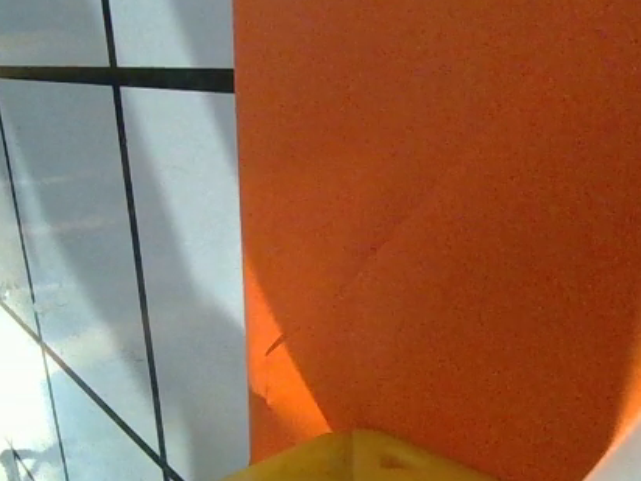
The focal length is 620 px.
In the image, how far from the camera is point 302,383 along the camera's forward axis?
3.90 inches

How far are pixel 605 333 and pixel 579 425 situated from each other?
0.012 meters

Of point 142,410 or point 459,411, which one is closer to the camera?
point 459,411

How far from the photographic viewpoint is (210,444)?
139 mm

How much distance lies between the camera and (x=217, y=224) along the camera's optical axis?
11.4 centimetres

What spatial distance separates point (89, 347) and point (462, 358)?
0.150m

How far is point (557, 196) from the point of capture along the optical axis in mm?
59

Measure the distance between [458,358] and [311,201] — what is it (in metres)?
0.030

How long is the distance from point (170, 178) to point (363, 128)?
2.34 inches

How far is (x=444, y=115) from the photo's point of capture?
6.7 cm

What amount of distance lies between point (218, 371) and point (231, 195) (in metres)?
0.040

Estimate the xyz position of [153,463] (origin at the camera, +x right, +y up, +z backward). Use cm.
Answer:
(-4.6, -6.1, -17.1)

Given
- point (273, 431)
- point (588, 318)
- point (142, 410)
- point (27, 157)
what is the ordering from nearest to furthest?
point (588, 318), point (273, 431), point (142, 410), point (27, 157)

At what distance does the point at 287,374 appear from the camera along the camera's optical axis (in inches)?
4.00

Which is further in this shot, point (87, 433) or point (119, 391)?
point (87, 433)

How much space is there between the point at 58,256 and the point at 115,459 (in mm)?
67

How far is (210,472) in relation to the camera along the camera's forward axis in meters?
0.142

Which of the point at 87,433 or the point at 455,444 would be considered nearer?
the point at 455,444

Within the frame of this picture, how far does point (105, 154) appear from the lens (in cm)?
14.8

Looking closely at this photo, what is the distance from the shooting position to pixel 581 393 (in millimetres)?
63

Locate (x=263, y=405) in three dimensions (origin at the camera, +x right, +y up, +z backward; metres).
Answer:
(-0.010, -0.029, -0.109)

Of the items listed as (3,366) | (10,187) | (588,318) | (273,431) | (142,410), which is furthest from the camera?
(3,366)

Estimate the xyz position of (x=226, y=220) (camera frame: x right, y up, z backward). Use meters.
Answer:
(-0.017, 0.004, -0.111)
